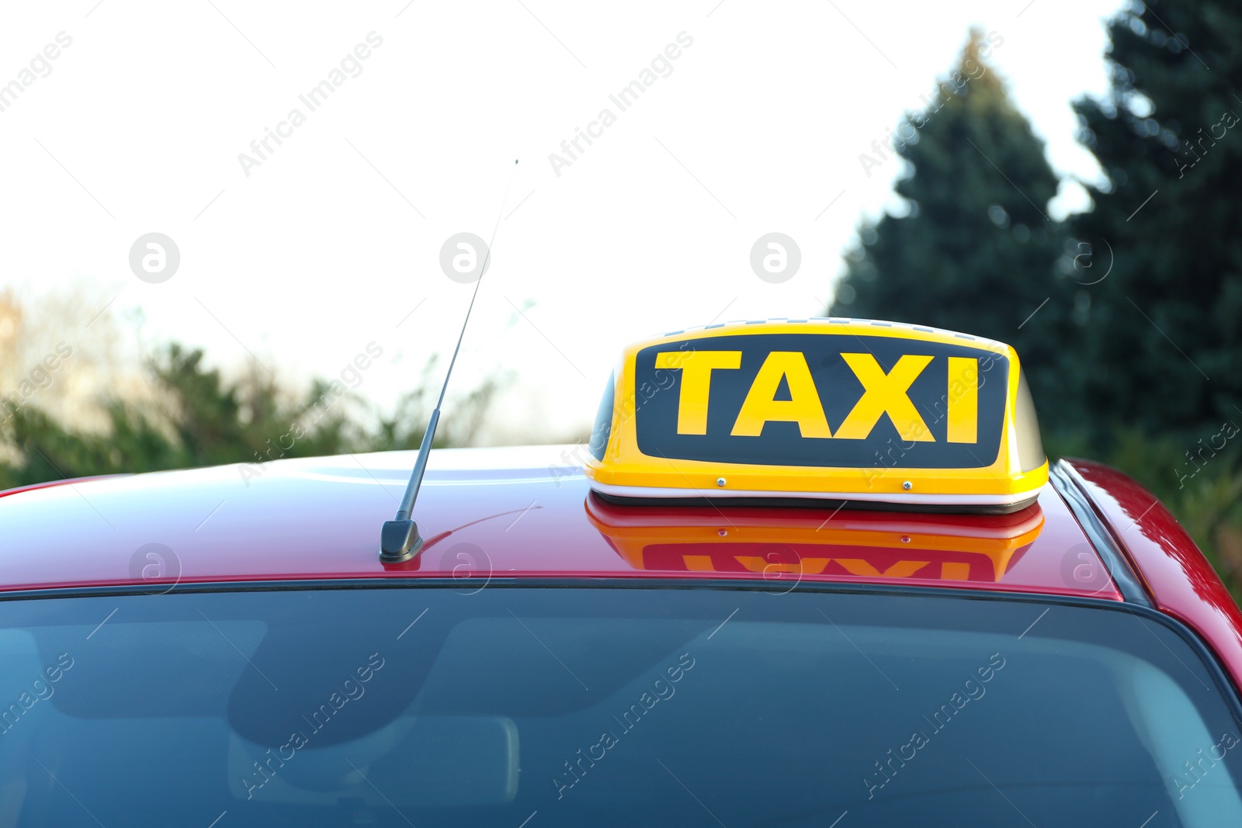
depth from camera for the car antenna 1.127 m
camera to the yellow taxi sign at pixel <820, 416> distance pls 1.215 m
How far is the surface at <522, 678> from where the picture was taken? 1.127 m
Estimate the distance from the camera to the surface at <289, 601>. 1.115 m
